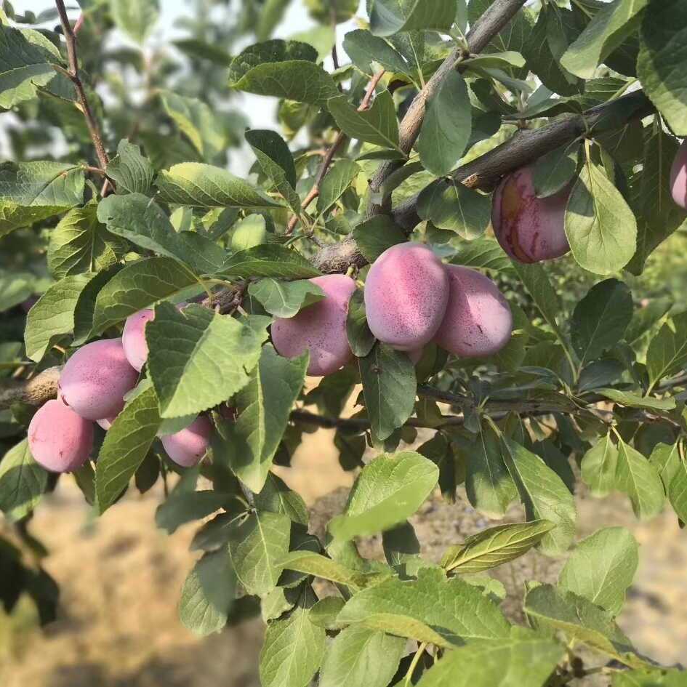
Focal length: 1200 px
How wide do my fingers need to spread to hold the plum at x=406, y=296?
Looks like 1.4 inches.
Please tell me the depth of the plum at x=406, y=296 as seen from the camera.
It's roughly 20.3 inches from the lens.
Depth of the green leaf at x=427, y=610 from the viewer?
Maybe 18.5 inches.
